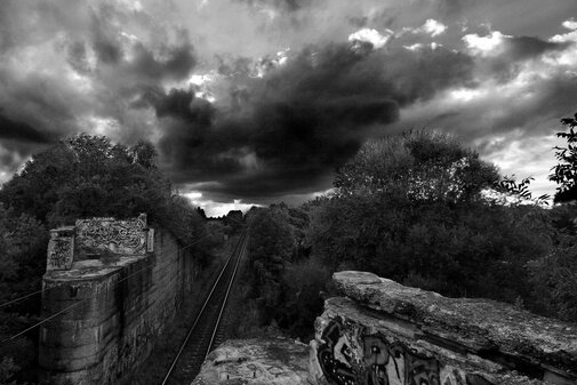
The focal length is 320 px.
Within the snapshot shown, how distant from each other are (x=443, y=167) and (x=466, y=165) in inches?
40.8

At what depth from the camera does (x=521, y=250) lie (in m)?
14.1

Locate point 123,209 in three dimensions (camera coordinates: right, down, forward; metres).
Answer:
(-8.45, 0.87, 16.61)

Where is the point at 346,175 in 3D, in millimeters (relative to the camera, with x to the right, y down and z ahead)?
(3043, -900, 16731)

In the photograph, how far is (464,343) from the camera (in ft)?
13.2

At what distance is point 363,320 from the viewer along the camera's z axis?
5.61 m

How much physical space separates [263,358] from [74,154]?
16.2 metres

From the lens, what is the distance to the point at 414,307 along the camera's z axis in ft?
15.8

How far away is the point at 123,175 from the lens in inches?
715

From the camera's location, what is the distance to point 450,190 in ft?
49.6

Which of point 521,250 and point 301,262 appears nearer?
point 521,250

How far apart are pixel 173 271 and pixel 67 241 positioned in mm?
8317

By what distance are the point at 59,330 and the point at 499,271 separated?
620 inches

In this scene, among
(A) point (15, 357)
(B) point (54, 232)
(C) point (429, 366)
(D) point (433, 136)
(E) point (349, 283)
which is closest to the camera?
(C) point (429, 366)

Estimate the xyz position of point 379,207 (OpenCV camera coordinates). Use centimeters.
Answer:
(426, 68, 1500)

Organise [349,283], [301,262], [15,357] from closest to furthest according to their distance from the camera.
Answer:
[349,283]
[15,357]
[301,262]

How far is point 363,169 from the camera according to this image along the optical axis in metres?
16.4

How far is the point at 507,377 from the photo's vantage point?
3.49 meters

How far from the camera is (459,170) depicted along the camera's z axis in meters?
15.5

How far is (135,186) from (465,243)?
16116mm

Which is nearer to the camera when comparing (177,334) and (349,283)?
(349,283)

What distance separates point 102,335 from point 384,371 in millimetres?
9042

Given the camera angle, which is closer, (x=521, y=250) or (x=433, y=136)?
(x=521, y=250)
